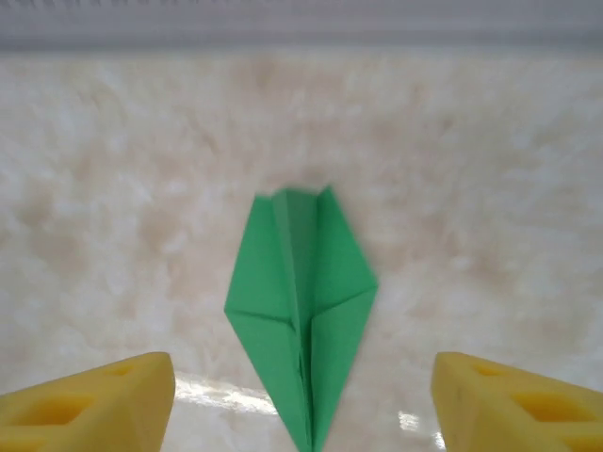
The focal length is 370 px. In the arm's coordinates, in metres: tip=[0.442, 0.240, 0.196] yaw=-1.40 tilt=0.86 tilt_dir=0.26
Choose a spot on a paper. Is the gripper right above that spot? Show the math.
Paper: pixel (302, 291)
Going straight down, the gripper lands at: (330, 381)
Error right in the picture: about -0.018 m
Error up in the picture: about 0.065 m
Picture right, in the arm's axes = (cos(yaw), sin(yaw)) = (cos(-1.40), sin(-1.40)) = (0.170, -0.985)
Picture up, in the arm's axes = (-sin(yaw), cos(yaw)) = (0.985, 0.170)
Move = error right * picture right + error up * picture up = -0.018 * (0.170, -0.985) + 0.065 * (0.985, 0.170) = (0.061, 0.029) m
New position = tip + move = (0.442, 0.240) + (0.061, 0.029) = (0.503, 0.269) m
Length of the move = sqrt(0.061^2 + 0.029^2) = 0.068 m
Lined up (within 0.02 m)? 0.068 >= 0.02, so no
